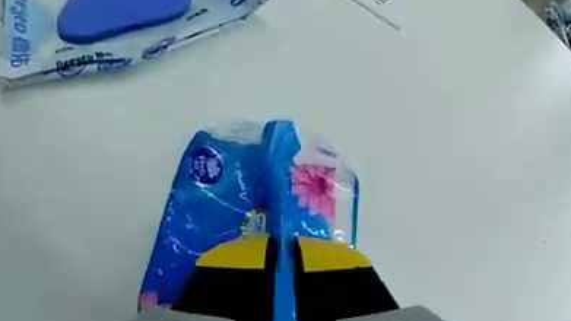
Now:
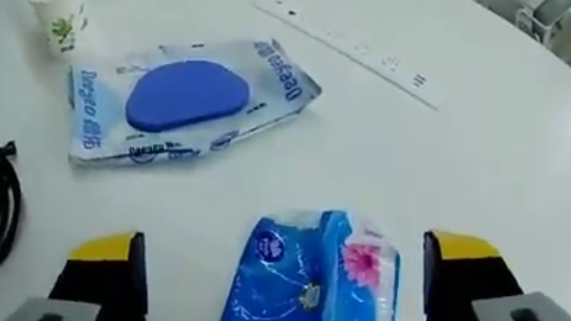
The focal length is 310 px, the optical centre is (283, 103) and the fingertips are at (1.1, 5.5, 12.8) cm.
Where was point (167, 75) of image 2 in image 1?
out of view
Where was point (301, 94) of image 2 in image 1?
out of view
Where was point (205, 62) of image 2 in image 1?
out of view
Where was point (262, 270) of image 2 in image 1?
[197, 194]
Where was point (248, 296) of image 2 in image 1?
[182, 226]
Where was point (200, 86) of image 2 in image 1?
out of view
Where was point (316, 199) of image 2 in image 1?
[261, 112]
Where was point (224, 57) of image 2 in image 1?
out of view
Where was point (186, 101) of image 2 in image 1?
[121, 10]
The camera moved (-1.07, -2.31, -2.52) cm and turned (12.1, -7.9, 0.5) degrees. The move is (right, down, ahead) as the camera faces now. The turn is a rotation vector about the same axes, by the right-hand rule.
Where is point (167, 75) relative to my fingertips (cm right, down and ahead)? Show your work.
Match in image 1: out of view, so can't triangulate
Depth ≈ 27.3 cm
Right of the camera ≈ -10.8 cm
Down from the camera ≈ -2.6 cm
From the fingertips = (right, down, depth) - fingertips = (-10.8, -2.6, 27.3) - (1.1, 5.5, 12.8) = (-11.9, -8.1, 14.5) cm
Between the fingers? no
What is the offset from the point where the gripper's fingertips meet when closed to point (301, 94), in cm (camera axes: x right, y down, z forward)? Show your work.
Match in image 1: out of view, so can't triangulate
Depth ≈ 27.6 cm
Right of the camera = (x - centre x) × depth / focal length = (301 - 283) × 27.6 / 310 = 1.6 cm
Down from the camera = (y - centre y) × depth / focal length = (94 - 103) × 27.6 / 310 = -0.8 cm
From the fingertips = (right, down, depth) - fingertips = (1.6, -0.8, 27.6) - (1.1, 5.5, 12.8) = (0.5, -6.3, 14.8) cm
Between the fingers? no
